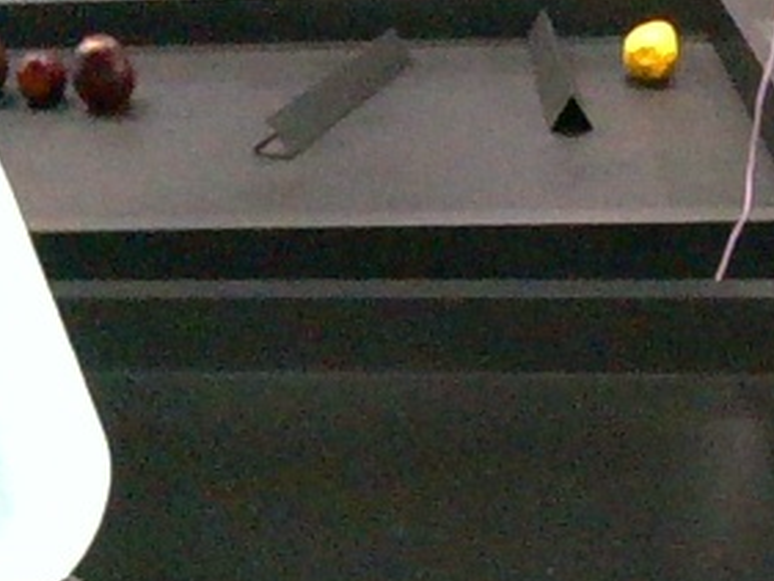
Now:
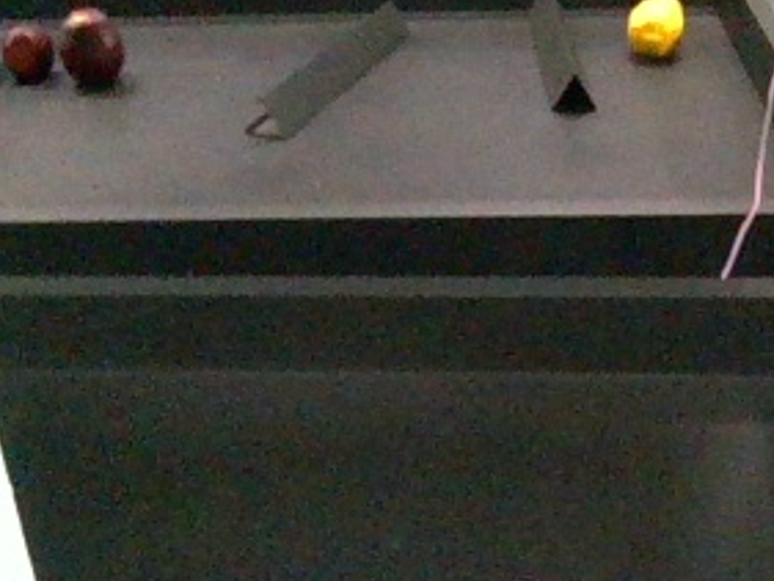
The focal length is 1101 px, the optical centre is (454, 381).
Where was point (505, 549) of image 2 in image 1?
[505, 535]
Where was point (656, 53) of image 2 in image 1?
[652, 77]
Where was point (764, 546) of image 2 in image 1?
[756, 531]
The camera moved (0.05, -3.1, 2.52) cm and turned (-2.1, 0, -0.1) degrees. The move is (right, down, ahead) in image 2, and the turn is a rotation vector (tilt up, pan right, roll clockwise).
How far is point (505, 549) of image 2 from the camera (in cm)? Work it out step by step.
Same point in image 1: (505, 535)
Lens distortion: small
With the camera's turn undone = (505, 535) rotated by (2.1, 0, 0.1) degrees = (505, 494)
Disparity in y = 494 - 549 = -55 px
Pixels from centre = 494 - 381 = 113 px
Depth = (focal length * move down - pixels from centre * move ahead) / disparity = (1101 * (-3.1) - 113 * 2.52) / (-55) = (-3413.1 - 284.76) / (-55) = -3697.86 / (-55) = 67.2 cm
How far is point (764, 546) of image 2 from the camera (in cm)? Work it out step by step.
Same point in image 1: (756, 531)
Lens distortion: small
With the camera's turn undone = (756, 531) rotated by (2.1, 0, 0.1) degrees = (754, 491)
Disparity in y = 491 - 546 = -55 px
Pixels from centre = 491 - 381 = 110 px
Depth = (focal length * move down - pixels from centre * move ahead) / disparity = (1101 * (-3.1) - 110 * 2.52) / (-55) = (-3413.1 - 277.2) / (-55) = -3690.3 / (-55) = 67.1 cm
